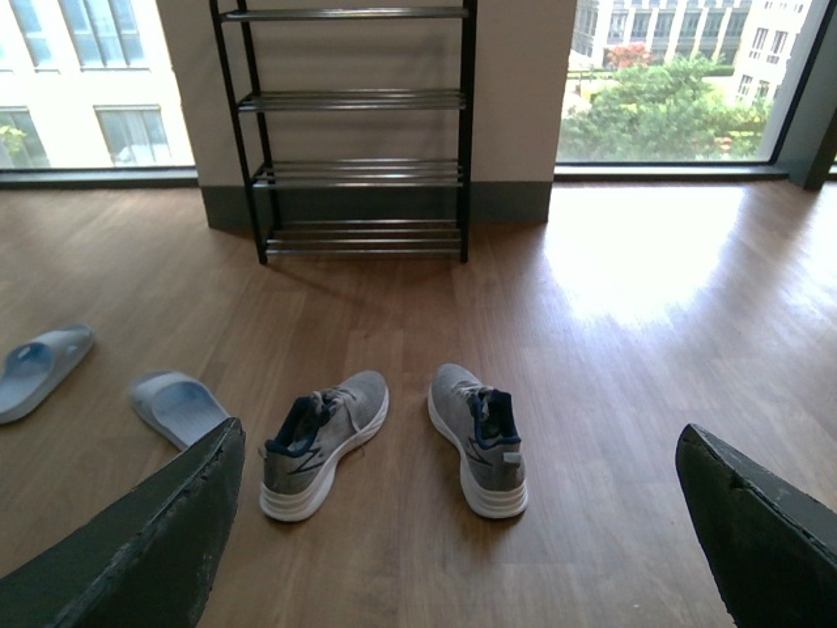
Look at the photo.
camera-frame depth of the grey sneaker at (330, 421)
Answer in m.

around 0.725 m

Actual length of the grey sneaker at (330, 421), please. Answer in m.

around 0.263 m

